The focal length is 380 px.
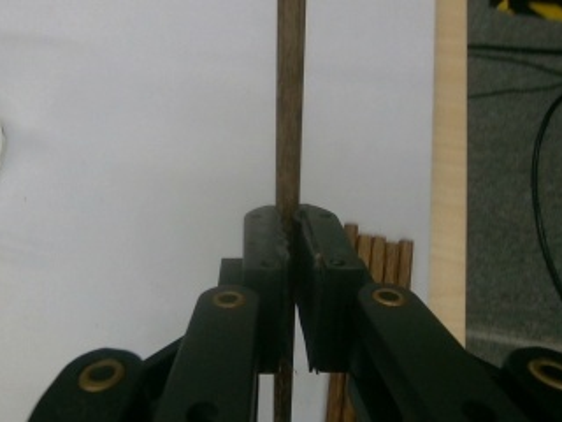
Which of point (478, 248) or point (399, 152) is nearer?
point (399, 152)

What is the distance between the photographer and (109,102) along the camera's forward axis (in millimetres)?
227

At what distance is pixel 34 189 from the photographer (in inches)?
8.20

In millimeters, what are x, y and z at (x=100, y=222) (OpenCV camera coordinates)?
(-100, 6, 204)

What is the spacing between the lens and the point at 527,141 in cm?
101.7

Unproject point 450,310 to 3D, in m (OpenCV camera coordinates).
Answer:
(0.093, 0.055, 0.218)

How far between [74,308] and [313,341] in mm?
160

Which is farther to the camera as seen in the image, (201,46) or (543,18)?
(543,18)

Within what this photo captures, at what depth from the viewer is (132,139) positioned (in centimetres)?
22.0

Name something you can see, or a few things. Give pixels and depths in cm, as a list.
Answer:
- single dark chopstick [288,97]: 9.1 cm

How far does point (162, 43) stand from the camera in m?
0.242

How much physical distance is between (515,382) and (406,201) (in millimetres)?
165

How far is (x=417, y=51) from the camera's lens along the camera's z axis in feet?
0.810

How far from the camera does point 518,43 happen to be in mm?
1119

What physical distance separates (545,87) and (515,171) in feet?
0.918

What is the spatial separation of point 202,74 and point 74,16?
101 mm

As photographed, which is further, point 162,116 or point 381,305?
point 162,116

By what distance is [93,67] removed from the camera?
0.234 m
